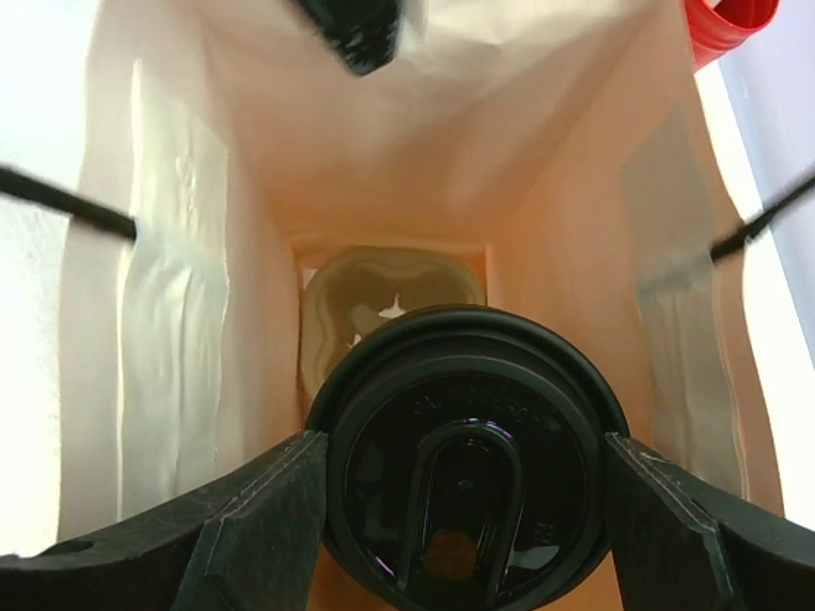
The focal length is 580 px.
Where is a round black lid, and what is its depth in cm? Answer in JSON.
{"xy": [464, 419], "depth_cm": 13.5}
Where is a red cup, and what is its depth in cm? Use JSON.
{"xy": [720, 28], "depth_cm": 36.0}
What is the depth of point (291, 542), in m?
0.12
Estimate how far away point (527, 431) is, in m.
0.14
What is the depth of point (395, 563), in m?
0.14
